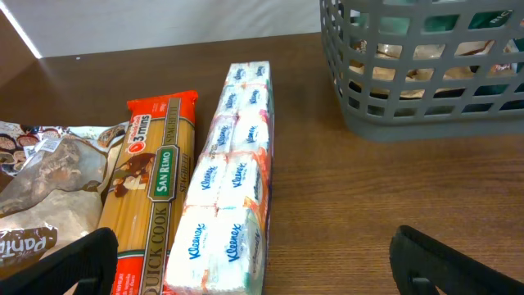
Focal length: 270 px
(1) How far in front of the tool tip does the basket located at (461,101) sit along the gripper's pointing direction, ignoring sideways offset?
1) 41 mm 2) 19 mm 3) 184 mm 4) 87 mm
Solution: 3) 184 mm
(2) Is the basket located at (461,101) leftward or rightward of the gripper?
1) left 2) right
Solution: 2) right
